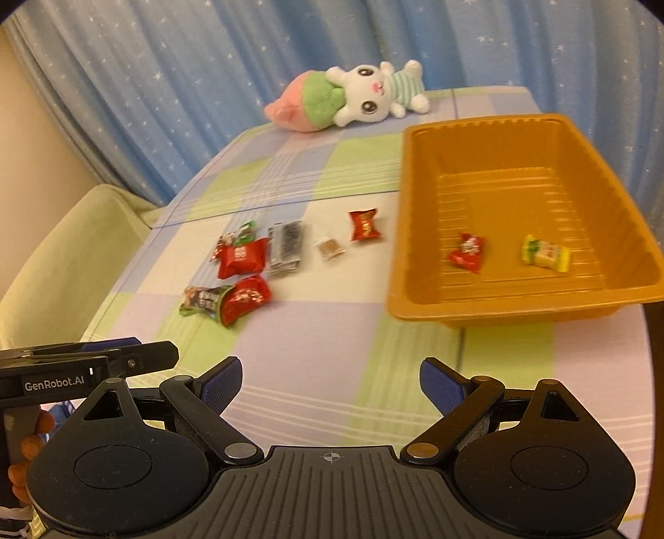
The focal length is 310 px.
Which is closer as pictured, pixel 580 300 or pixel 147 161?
pixel 580 300

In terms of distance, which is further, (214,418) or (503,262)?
(503,262)

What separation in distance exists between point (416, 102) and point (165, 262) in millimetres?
547

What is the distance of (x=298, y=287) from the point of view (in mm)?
336

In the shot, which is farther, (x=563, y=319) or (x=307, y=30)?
(x=307, y=30)

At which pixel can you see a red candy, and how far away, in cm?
[467,252], 26.2 cm

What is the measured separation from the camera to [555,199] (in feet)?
0.890

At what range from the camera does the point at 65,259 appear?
95.7cm

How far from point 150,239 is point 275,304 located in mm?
453

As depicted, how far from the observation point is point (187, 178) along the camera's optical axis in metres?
1.186

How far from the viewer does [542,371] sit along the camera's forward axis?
0.607 ft

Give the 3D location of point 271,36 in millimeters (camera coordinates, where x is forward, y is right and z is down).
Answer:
(635, -160, -683)

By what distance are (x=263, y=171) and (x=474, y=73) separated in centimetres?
55.1

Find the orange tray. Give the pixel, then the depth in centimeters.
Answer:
[419, 232], 25.4 centimeters

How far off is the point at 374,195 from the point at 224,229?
0.251 m

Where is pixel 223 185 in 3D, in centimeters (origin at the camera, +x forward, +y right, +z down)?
(60.5, -22.3, -21.3)

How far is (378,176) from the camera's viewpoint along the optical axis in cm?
41.5

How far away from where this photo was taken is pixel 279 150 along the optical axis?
61.7 cm

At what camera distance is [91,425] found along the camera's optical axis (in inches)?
2.09
